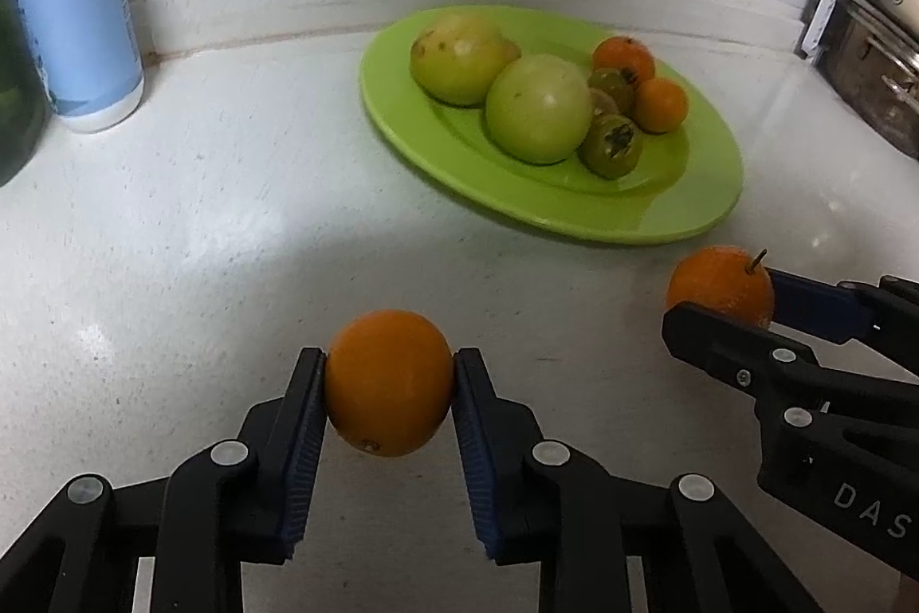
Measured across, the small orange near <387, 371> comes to 2.9 centimetres.
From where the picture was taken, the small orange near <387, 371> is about 10.4 centimetres away.
